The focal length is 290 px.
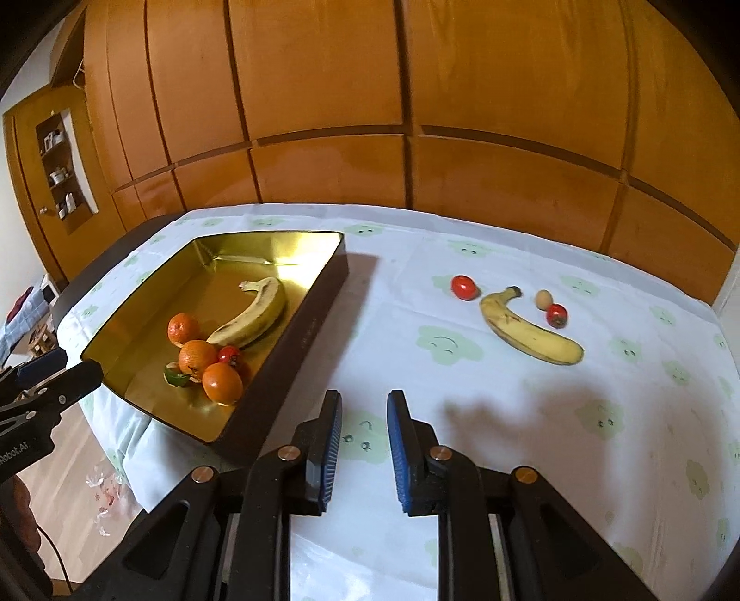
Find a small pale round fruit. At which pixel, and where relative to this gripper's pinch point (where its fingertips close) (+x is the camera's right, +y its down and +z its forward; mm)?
[172,370], offset (-189, 10, 102)

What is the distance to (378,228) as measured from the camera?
17.74 inches

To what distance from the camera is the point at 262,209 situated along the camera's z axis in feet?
1.888

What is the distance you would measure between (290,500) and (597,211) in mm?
558

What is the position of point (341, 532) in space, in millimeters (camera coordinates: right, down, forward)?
(-15, 143, 156)

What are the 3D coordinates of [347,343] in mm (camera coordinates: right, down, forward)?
(-17, 20, 282)

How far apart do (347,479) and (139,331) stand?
353 mm

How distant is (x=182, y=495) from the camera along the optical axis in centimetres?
5.3

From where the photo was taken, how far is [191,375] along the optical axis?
229 millimetres

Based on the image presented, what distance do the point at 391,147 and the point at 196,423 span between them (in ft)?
1.654

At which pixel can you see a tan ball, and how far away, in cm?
[543,297], 28.8 cm

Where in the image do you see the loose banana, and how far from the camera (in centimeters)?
(527, 330), 24.2 centimeters

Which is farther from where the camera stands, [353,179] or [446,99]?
[353,179]

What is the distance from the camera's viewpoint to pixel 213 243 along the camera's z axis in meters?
0.404

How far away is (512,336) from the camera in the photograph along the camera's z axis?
0.816 ft

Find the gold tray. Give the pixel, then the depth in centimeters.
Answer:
(297, 324), 23.5 centimeters

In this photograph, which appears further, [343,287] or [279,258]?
[279,258]

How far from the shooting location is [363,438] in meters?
0.209

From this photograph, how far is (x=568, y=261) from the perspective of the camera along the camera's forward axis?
0.362 m

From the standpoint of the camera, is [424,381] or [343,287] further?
[343,287]

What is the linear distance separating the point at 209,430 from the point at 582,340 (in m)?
0.401
